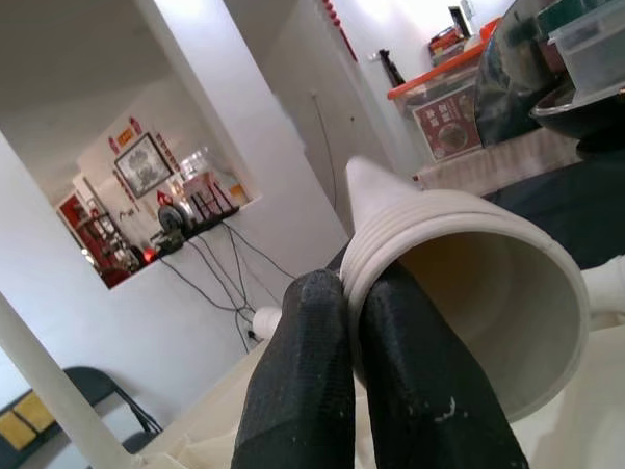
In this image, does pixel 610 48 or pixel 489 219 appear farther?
pixel 610 48

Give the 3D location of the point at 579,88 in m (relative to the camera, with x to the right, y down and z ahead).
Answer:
(0.494, -0.269, 0.777)

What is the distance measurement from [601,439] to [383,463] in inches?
9.41

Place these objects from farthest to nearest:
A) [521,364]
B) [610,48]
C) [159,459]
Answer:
1. [610,48]
2. [159,459]
3. [521,364]

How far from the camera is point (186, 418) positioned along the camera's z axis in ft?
1.722

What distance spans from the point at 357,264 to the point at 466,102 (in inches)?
49.24

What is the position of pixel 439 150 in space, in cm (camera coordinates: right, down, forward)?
(39.7, -26.2, 131.8)

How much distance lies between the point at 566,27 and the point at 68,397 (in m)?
0.975

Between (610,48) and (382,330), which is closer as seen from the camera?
(382,330)

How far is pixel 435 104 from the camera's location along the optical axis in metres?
1.250

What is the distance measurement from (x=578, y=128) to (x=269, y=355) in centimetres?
95.7

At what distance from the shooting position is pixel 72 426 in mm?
505

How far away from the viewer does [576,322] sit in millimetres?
88

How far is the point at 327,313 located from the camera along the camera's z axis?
0.072 m

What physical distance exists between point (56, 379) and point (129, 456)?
0.414ft

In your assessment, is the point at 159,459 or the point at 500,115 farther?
the point at 500,115

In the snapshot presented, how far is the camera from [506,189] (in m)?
0.815

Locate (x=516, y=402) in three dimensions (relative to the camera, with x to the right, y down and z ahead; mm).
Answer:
(47, 39, 97)

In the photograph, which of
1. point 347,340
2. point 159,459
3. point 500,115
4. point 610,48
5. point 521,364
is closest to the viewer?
point 347,340

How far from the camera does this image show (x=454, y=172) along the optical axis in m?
1.292

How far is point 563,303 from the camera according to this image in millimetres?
91

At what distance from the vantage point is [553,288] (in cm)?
9.3

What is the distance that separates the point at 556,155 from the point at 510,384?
3.977 ft
